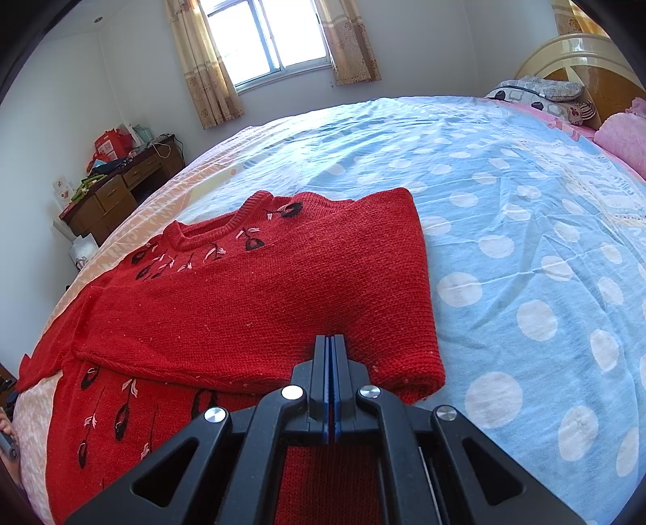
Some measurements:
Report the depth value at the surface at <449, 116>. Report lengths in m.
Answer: 0.467
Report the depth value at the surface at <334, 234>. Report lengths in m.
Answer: 0.164
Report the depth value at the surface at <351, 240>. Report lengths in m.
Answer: 0.153
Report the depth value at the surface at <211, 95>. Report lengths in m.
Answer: 1.449
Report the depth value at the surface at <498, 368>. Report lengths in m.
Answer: 0.094
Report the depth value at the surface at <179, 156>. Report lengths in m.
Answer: 1.810
